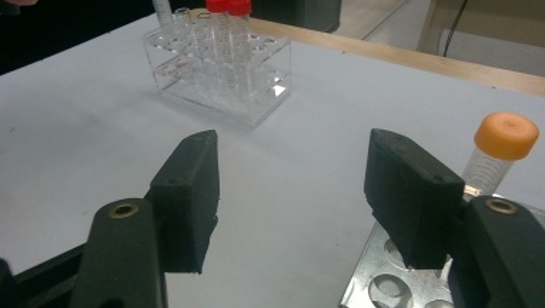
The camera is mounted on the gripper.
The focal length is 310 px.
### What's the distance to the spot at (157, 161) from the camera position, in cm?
30.8 cm.

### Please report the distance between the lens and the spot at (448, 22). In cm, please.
135.1 cm, roughly.

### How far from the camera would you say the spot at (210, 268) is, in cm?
Roughly 22.4 cm.

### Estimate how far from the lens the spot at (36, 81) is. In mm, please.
433 mm, roughly.

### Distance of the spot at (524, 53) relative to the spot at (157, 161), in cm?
roughly 222.1 cm

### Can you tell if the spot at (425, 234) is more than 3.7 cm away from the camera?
yes

